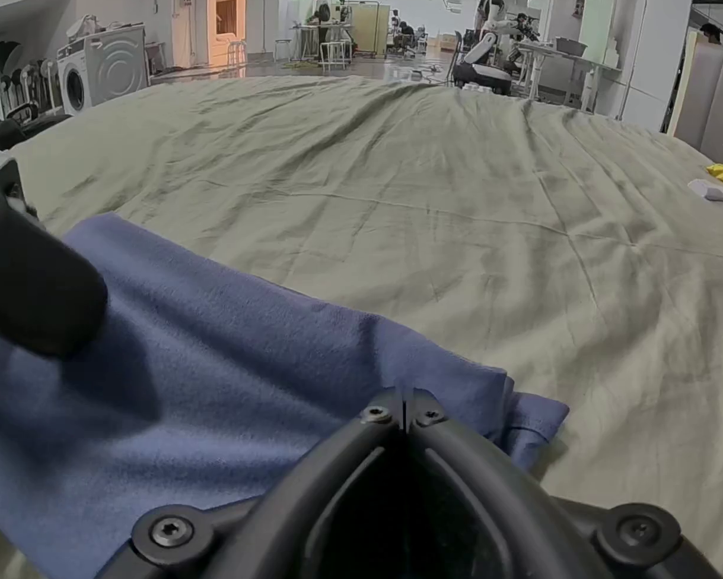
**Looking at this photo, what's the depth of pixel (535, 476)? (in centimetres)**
approx. 11.5 cm

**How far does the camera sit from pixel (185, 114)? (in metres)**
approx. 0.530 m

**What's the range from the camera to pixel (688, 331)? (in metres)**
approx. 0.158 m

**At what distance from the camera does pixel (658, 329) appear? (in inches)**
approx. 6.5 in

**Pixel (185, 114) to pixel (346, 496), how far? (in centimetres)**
approx. 67.8 cm

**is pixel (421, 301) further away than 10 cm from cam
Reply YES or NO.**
YES

